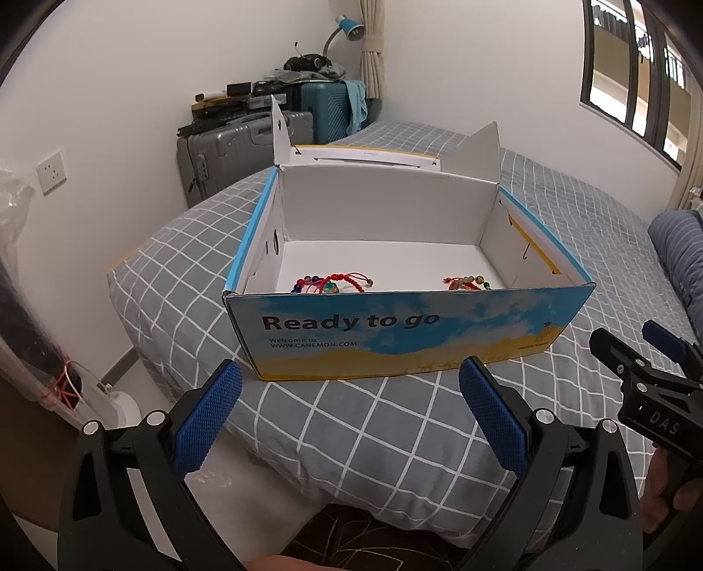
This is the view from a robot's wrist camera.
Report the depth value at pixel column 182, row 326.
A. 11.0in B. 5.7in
A
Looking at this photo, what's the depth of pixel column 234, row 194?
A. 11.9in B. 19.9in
B
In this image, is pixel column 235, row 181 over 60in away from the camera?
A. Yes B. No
B
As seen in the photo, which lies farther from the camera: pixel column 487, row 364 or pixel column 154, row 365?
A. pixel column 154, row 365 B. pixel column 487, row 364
A
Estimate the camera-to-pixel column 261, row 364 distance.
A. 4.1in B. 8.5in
B
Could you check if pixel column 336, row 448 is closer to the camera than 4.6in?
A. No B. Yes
A
